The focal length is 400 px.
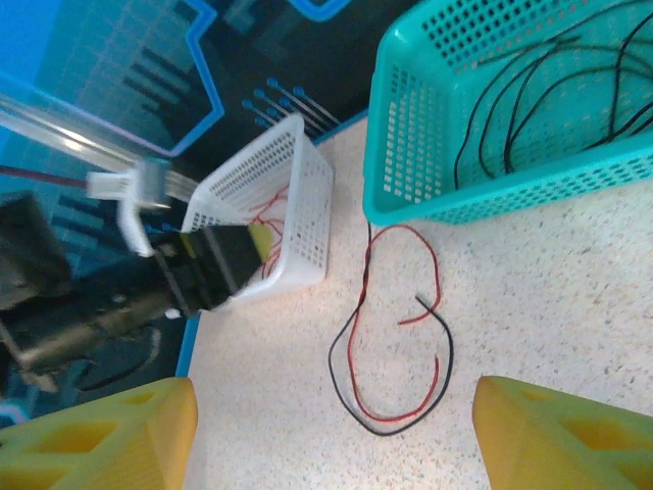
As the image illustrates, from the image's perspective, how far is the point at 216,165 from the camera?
0.866 metres

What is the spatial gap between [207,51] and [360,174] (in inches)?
11.31

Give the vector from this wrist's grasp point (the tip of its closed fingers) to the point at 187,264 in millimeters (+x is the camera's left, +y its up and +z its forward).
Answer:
(108, 23, 210)

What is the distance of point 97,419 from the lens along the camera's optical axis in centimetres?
7.2

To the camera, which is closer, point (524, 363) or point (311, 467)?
point (524, 363)

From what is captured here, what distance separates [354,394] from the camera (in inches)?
18.15

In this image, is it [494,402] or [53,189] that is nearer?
[494,402]

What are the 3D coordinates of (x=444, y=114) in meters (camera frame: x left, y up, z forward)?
(-0.141, 0.162, 0.482)

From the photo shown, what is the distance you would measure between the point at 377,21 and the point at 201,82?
0.980ft

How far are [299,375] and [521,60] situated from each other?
0.466 metres

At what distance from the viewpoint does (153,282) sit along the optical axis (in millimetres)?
308

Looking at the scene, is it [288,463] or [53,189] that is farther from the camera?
[53,189]

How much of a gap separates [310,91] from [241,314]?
39.5cm

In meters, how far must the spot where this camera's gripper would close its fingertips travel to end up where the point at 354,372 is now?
0.397

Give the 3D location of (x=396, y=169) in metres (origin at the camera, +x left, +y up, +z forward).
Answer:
(-0.072, 0.083, 0.419)

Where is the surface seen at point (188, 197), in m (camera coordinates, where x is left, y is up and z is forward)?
(0.329, 0.121, 0.938)

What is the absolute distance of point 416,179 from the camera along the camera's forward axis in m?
0.433

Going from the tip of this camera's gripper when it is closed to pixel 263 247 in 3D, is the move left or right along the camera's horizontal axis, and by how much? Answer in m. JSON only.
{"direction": "left", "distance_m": 0.054}

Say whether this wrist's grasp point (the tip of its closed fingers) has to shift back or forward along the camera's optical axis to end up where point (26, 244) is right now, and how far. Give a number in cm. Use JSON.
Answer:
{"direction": "forward", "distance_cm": 15.7}

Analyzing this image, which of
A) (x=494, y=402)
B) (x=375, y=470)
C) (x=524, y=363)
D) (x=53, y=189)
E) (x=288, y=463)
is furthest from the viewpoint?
(x=53, y=189)

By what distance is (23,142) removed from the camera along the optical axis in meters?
0.744

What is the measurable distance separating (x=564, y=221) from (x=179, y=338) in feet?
2.525

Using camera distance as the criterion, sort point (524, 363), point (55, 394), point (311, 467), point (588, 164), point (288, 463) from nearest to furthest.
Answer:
point (588, 164) < point (524, 363) < point (311, 467) < point (288, 463) < point (55, 394)

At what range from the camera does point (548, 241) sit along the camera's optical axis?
14.02 inches

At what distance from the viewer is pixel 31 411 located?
2.202ft

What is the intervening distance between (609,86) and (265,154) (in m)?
0.463

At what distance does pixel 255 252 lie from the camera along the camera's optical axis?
1.063 ft
